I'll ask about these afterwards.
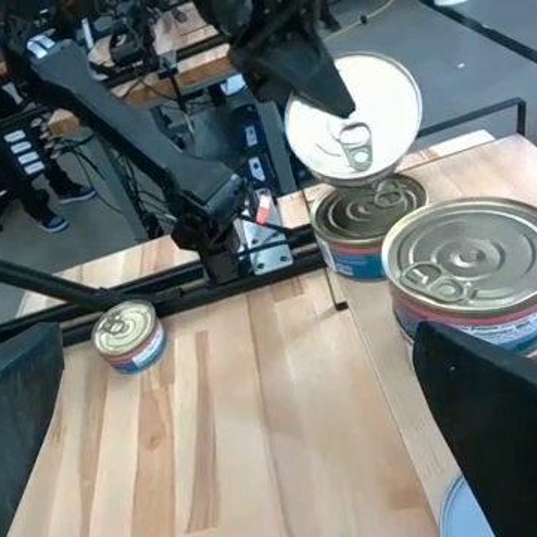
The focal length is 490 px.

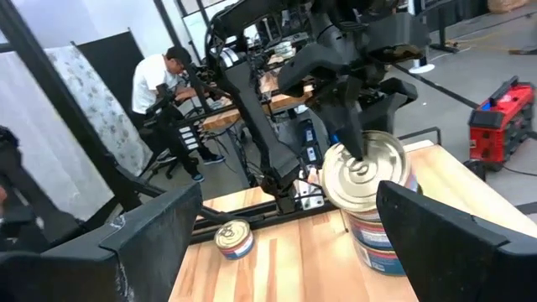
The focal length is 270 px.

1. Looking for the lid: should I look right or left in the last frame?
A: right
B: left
A
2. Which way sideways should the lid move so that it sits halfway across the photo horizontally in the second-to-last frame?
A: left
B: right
A
